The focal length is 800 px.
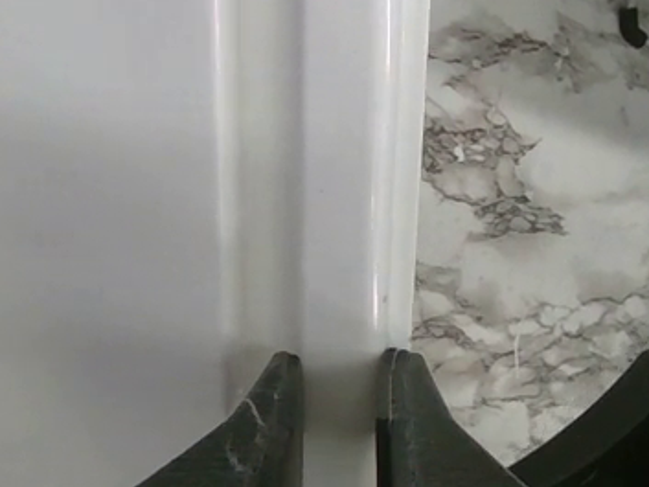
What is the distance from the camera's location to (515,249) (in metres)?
0.437

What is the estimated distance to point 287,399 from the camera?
11.7 centimetres

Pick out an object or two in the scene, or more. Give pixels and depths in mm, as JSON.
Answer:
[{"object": "white plastic tray", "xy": [63, 94], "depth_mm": 136}]

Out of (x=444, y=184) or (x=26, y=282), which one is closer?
(x=26, y=282)

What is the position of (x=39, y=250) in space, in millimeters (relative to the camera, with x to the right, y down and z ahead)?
(-50, 1, 146)

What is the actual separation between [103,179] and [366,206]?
4.6cm

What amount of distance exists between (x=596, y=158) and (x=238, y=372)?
0.363 meters

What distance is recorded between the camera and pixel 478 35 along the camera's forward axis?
16.16 inches

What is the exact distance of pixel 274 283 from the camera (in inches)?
5.56

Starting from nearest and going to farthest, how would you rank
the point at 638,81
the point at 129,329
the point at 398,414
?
the point at 398,414, the point at 129,329, the point at 638,81

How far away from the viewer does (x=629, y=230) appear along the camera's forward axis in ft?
1.581

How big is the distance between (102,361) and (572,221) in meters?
0.359

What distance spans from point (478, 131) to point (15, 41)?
313 mm

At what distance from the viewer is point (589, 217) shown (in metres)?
0.462

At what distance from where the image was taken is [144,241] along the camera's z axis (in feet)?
0.474

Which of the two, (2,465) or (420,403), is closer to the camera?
(420,403)

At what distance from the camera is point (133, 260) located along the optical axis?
0.146 m

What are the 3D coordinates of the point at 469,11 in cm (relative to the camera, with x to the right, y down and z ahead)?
(7.5, -11.8, 40.5)
